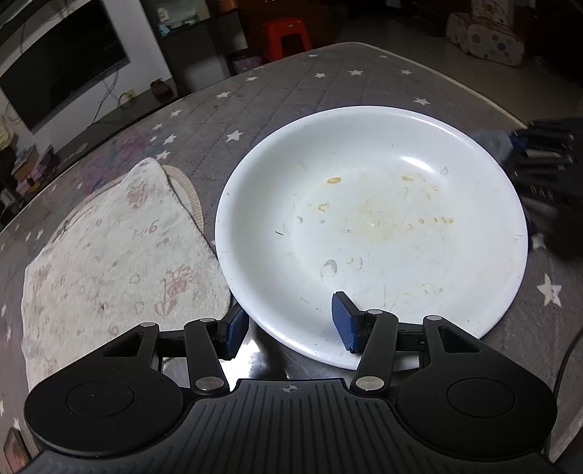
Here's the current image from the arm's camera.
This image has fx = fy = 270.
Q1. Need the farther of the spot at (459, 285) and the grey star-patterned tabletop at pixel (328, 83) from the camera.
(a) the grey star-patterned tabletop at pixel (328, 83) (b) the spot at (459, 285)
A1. (a)

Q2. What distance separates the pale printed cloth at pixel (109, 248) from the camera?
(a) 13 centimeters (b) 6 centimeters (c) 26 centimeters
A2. (c)

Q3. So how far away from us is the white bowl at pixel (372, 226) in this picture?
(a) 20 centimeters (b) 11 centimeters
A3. (a)

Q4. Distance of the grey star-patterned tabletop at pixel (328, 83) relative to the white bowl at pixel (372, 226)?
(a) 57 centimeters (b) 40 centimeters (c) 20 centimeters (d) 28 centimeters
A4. (d)

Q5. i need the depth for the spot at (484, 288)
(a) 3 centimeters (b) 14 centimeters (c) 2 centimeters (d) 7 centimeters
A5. (b)

